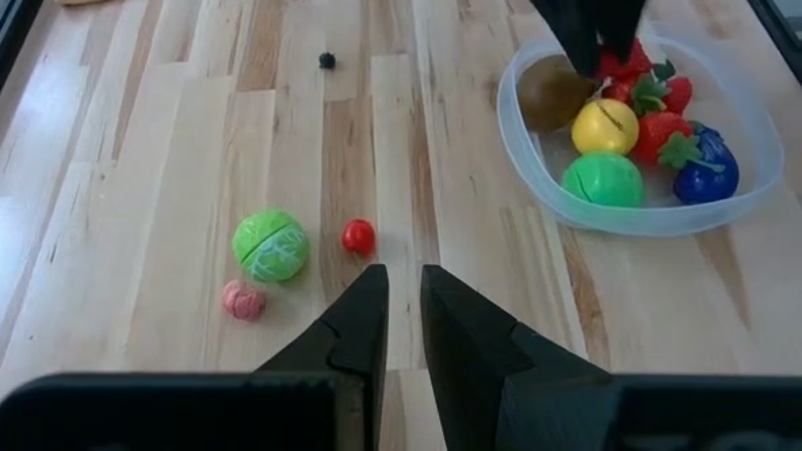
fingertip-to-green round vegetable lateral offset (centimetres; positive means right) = -7.6
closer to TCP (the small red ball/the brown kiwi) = small red ball
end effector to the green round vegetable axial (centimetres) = 15.8
